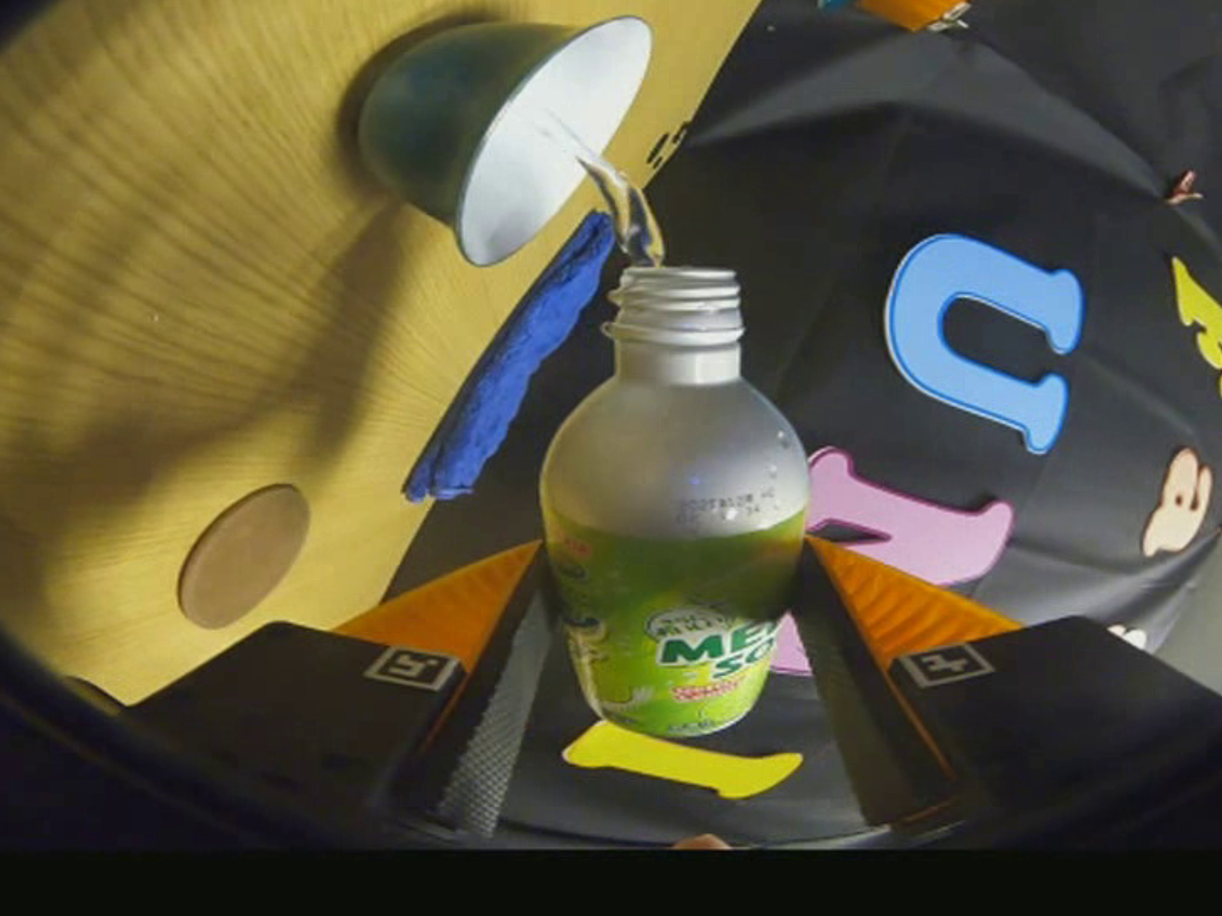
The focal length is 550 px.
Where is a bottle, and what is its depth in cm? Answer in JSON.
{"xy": [673, 468], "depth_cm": 10.7}
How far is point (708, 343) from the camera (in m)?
0.112
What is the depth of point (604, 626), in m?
0.119
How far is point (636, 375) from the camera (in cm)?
11.6
